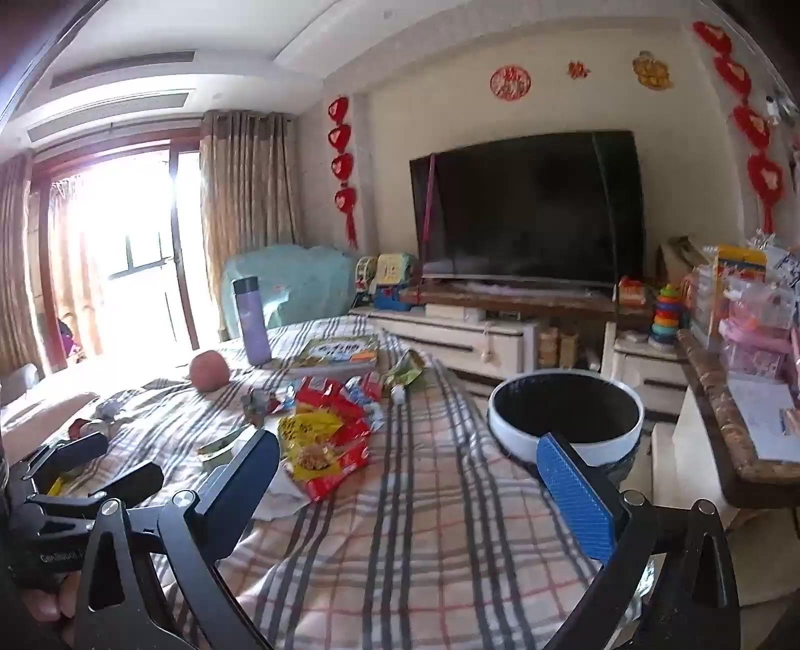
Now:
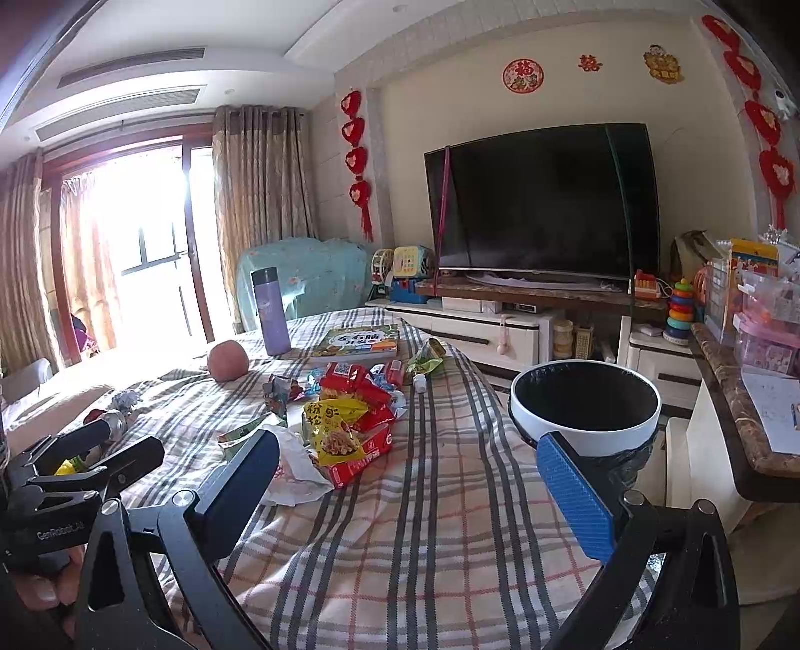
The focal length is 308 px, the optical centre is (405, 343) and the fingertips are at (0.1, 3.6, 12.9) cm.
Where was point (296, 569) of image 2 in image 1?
[272, 582]
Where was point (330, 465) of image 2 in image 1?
[306, 479]
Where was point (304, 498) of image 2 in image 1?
[280, 512]
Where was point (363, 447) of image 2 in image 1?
[338, 461]
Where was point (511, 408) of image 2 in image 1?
[489, 421]
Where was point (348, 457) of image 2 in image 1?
[323, 471]
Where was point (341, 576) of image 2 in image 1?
[316, 590]
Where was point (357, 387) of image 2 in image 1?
[332, 402]
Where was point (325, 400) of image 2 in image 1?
[300, 413]
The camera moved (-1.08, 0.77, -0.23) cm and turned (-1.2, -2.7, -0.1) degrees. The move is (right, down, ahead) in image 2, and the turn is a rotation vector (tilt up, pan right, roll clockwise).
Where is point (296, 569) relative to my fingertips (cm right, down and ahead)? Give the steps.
In image 1: (272, 582)
Lens distortion: too large to triangulate
Depth by eye ≈ 17.3 cm
Right of the camera ≈ -8.1 cm
Down from the camera ≈ 16.9 cm
Offset = (right, down, depth) - fingertips = (-8.1, 16.9, 17.3) - (0.1, 3.6, 12.9) = (-8.2, 13.3, 4.4) cm
Is that point where the fingertips would close? no
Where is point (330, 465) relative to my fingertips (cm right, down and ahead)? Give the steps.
In image 1: (306, 479)
Lens distortion: too large to triangulate
Depth by eye ≈ 26.3 cm
Right of the camera ≈ -6.9 cm
Down from the camera ≈ 11.3 cm
Offset = (right, down, depth) - fingertips = (-6.9, 11.3, 26.3) - (0.1, 3.6, 12.9) = (-7.0, 7.7, 13.4) cm
Is that point where the fingertips would close? no
